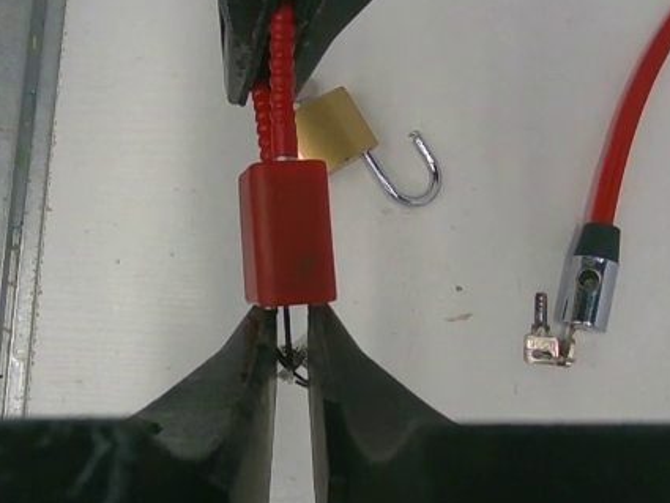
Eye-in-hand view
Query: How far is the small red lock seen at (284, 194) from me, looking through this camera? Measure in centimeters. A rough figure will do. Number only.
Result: 13
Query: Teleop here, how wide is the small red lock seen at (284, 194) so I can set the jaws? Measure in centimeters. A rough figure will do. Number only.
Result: 2
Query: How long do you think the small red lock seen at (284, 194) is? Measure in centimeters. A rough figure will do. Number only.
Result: 3
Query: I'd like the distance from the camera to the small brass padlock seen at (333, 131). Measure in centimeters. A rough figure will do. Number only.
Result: 34
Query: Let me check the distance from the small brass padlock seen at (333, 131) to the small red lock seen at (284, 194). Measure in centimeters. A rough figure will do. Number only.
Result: 22
